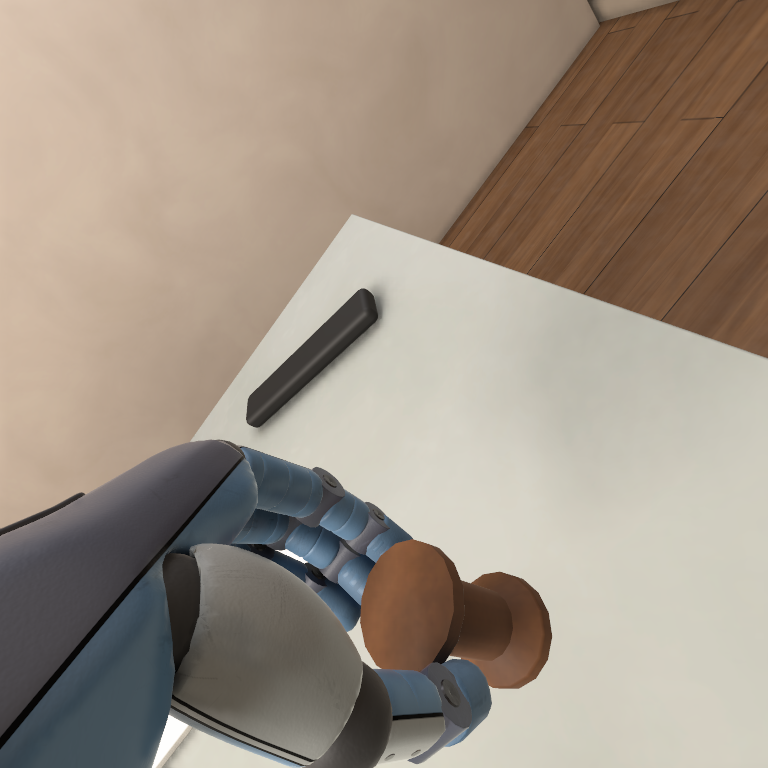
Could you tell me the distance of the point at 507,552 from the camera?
27.8cm

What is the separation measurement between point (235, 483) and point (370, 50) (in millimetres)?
1832

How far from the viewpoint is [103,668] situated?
0.177 feet

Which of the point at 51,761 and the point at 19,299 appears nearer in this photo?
the point at 51,761

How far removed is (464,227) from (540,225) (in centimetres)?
38.5

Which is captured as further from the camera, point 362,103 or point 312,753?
point 362,103

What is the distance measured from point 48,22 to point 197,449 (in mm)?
1696

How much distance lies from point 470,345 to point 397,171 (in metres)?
1.566

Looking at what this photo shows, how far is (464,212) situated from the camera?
1.917 meters

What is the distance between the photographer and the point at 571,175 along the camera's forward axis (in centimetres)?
155.2

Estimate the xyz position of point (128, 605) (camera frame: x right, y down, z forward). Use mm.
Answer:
(-33, 28, 61)

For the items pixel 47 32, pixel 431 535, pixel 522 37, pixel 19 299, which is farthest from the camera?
pixel 522 37

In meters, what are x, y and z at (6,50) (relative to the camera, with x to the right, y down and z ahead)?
(-0.972, -0.859, 1.227)

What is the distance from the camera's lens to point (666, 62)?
1478 millimetres

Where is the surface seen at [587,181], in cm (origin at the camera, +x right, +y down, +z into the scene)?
(63.4, -63.1, 148.5)

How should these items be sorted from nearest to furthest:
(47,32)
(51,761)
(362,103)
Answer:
(51,761)
(47,32)
(362,103)

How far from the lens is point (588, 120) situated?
1.621m

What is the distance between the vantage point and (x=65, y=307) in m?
1.515

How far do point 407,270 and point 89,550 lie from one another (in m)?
0.476

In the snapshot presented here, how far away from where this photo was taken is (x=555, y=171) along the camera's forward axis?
162.1 cm

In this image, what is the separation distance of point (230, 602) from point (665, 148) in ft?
5.367

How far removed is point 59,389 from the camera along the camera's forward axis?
1607 mm

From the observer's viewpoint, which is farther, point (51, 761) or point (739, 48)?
point (739, 48)
